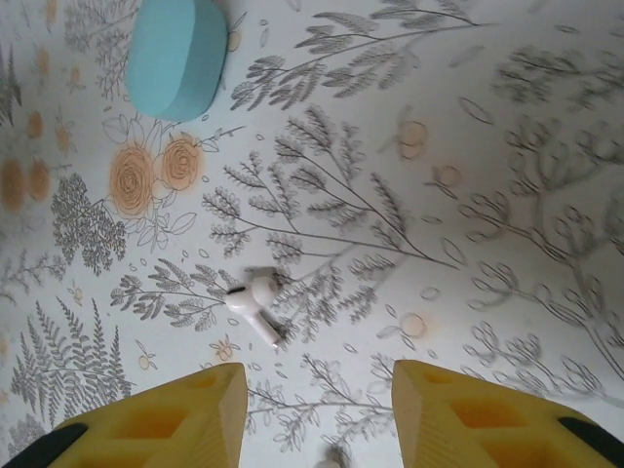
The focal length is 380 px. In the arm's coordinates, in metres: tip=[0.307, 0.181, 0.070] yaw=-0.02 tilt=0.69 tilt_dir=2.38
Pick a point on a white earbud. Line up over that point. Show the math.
White earbud: pixel (252, 303)
Spot straight below the gripper: (396, 329)
Offset right in the image ≈ -0.060 m
Offset up in the image ≈ 0.007 m
Image right, in the arm's axes = (cos(yaw), sin(yaw)) = (cos(-0.02), sin(-0.02)) = (1.000, -0.020)
Image up, in the arm's axes = (-sin(yaw), cos(yaw)) = (0.020, 1.000)
Move = offset right × image right + offset up × image up = -0.060 × (1.000, -0.020) + 0.007 × (0.020, 1.000) = (-0.060, 0.008) m
Target = tip + move = (0.307, 0.181) + (-0.060, 0.008) = (0.247, 0.189) m
Length of the move = √((-0.060)² + 0.008²) = 0.061 m
Lined up to begin with (within 0.02 m)? 0.061 ≥ 0.02, so no
